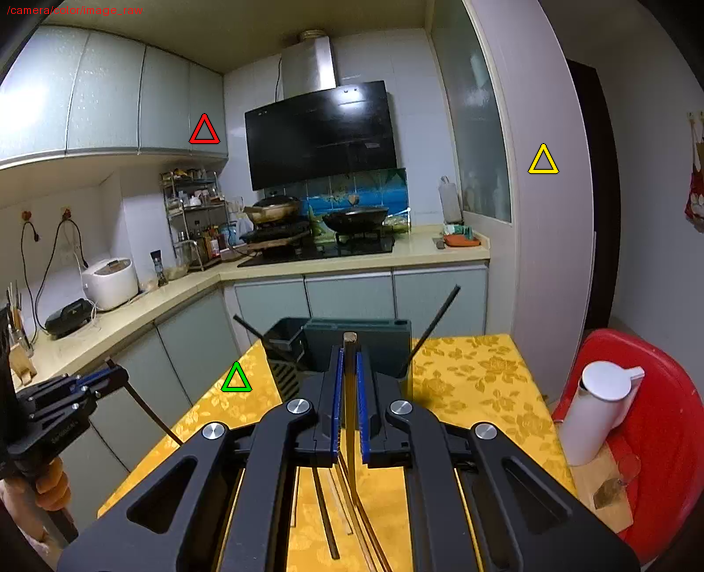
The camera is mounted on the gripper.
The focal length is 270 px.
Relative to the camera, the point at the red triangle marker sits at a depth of 127.0 cm.
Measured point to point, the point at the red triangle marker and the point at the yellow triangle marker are 171.6 cm apart.
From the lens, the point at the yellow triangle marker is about 55.9 cm away.
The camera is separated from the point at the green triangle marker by 55.9 cm.
